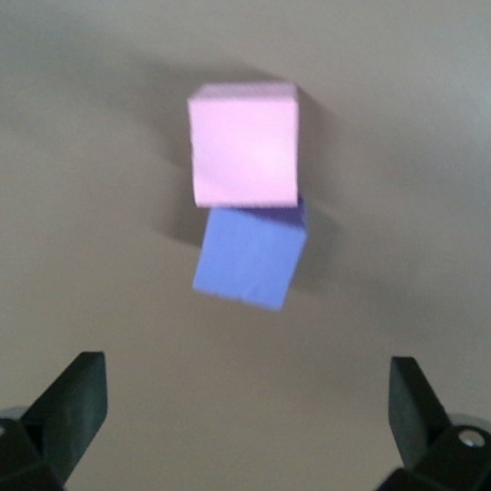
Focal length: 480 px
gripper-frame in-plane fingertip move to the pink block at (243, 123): 1.0cm to the left / 9.4cm up
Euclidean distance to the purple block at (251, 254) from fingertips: 13.6cm
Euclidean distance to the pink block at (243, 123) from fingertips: 14.6cm
